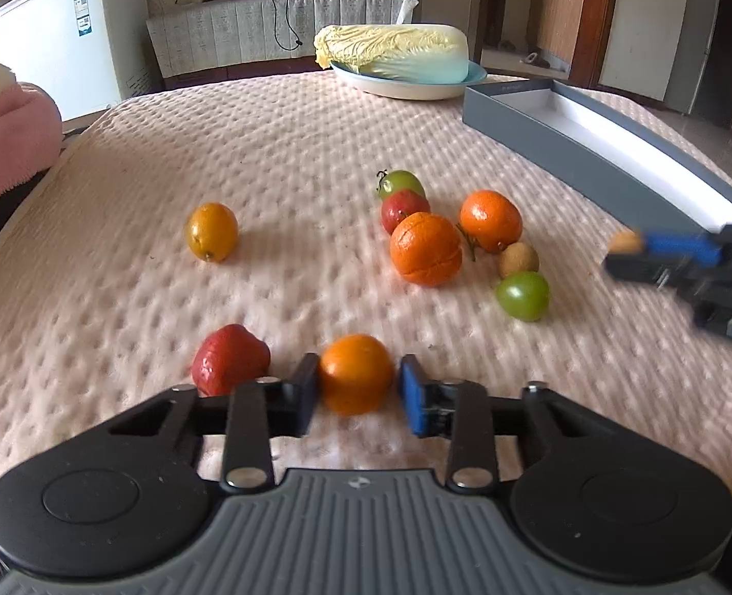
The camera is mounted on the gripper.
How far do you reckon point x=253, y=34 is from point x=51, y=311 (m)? I'd say 1.667 m.
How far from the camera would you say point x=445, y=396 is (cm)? 10.6 cm, roughly.
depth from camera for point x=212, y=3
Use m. 1.261 m.
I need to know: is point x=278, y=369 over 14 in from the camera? no
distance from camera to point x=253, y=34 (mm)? Approximately 1339 mm.
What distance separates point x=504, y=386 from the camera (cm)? 17.0 cm or so.
